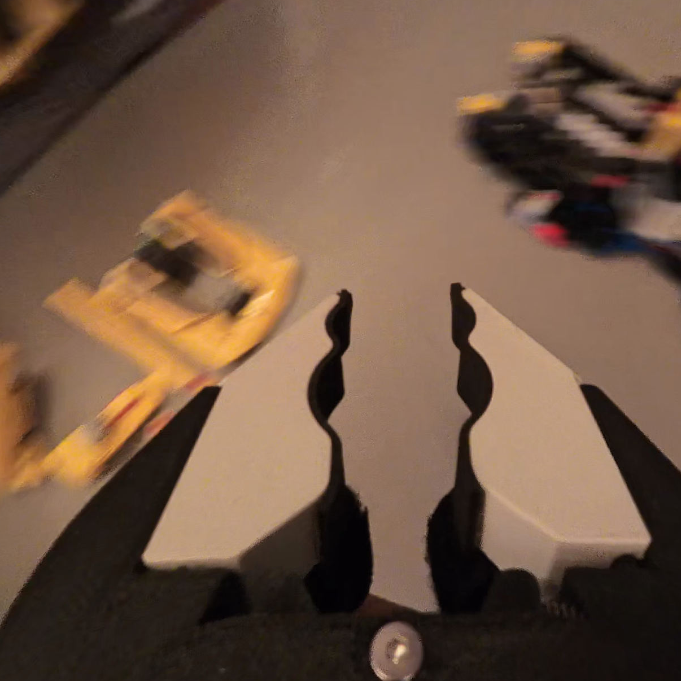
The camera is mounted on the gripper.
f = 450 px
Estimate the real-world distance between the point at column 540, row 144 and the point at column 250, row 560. ~23.8cm
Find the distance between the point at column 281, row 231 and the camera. ~27.6cm
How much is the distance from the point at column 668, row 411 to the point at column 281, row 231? ~23.2cm
